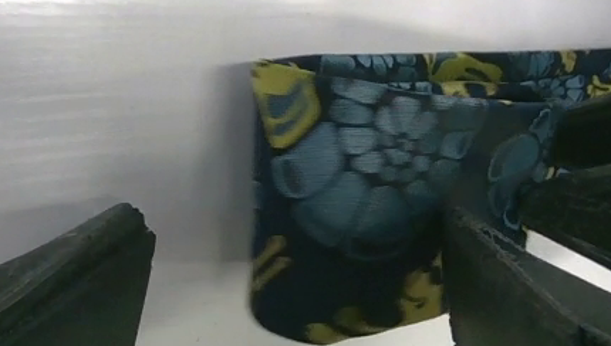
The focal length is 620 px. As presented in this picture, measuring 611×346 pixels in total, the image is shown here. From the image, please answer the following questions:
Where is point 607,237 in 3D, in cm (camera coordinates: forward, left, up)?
(16.1, -8.0, -1.7)

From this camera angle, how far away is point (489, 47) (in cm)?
21.7

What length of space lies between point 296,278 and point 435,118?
0.05 m

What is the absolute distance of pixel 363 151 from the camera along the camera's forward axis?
5.63 inches

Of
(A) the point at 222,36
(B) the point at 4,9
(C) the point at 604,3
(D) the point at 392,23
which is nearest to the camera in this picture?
(B) the point at 4,9

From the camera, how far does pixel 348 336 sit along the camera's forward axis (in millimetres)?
155

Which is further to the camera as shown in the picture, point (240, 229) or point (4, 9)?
point (240, 229)

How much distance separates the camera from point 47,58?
145mm

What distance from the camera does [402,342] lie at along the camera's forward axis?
224 millimetres

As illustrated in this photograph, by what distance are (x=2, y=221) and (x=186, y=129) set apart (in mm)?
50

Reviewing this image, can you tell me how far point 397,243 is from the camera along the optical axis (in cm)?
15.2

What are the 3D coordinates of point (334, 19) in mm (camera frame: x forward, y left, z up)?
(182, -9, 46)

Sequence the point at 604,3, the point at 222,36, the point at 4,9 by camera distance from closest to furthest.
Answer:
the point at 4,9 → the point at 222,36 → the point at 604,3

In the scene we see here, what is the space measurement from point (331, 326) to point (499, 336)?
0.06 m

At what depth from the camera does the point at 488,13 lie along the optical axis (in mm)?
213

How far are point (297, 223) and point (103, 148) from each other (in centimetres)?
5.3

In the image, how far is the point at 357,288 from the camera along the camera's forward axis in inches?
5.99

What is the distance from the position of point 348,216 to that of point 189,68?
0.191ft

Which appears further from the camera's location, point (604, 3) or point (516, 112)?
point (604, 3)

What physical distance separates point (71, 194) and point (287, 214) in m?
0.06

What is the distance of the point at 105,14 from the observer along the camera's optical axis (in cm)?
14.9

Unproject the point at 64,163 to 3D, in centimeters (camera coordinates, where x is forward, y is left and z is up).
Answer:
(15.2, 5.9, 0.2)

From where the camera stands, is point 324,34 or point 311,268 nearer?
point 311,268
